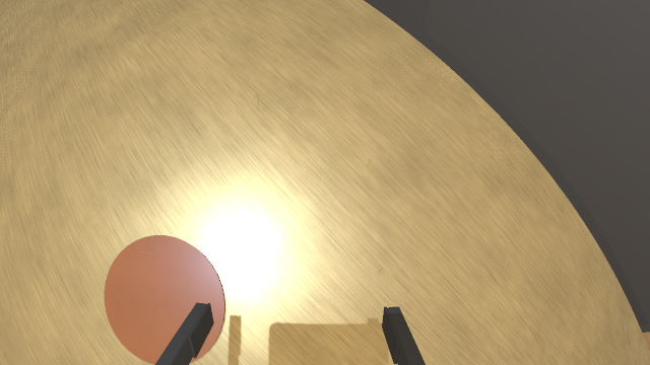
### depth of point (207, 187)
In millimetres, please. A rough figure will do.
205 millimetres or so.

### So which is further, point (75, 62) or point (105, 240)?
It's point (75, 62).

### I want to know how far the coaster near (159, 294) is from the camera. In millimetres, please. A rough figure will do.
167 millimetres or so.

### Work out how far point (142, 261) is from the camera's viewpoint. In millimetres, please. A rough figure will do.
It's about 173 millimetres away.

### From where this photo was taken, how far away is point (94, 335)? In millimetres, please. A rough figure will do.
148 millimetres.

